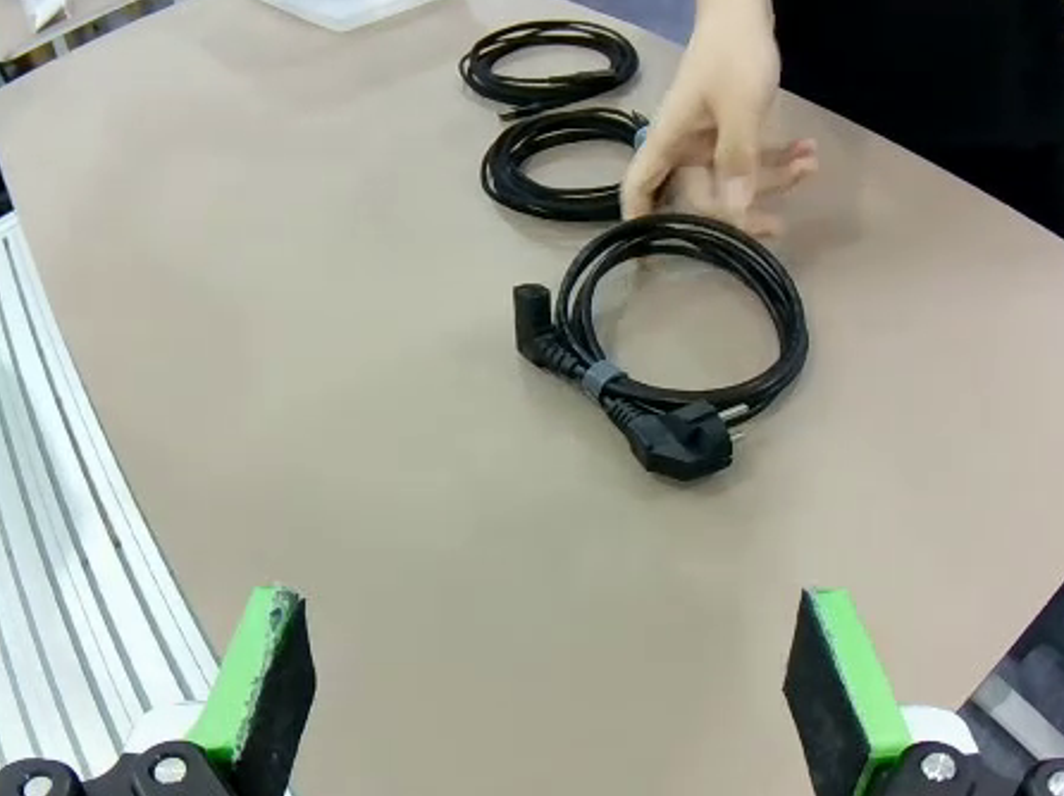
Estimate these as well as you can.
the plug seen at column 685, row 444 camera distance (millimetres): 407
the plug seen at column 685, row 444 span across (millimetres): 32
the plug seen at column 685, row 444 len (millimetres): 48
